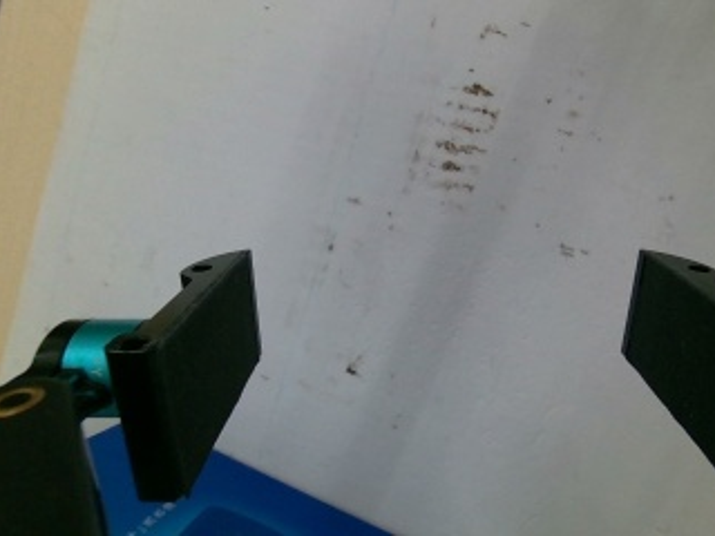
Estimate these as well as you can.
Measured from the camera, the point at column 320, row 450 is 31 cm away.
The z-distance from the camera to the blue box @ column 217, row 508 is 27 cm.
As the crow flies, the point at column 56, row 255 to the point at column 313, row 322 is 19 cm.
The point at column 208, row 425 sits 9 cm from the camera.
